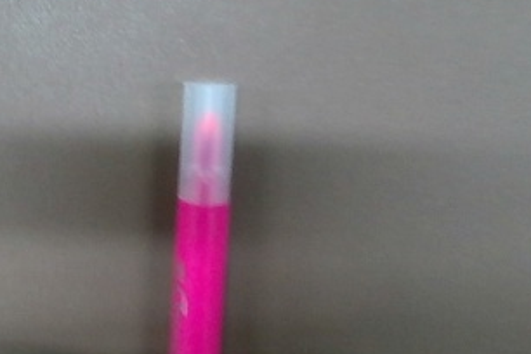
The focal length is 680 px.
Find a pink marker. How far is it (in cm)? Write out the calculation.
Position in the image: (198, 316)
Endpoints: (172, 292), (224, 295)
Size in pixels = √((224 − 172)² + (295 − 292)²) = 52 px
Physical size ≈ 1.6 cm
Depth = focal length × physical size ÷ size in pixels = 680 × 1.6 ÷ 52 = 20.9 cm
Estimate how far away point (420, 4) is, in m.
0.200
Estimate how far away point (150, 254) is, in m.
0.209
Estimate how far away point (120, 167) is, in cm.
20.4
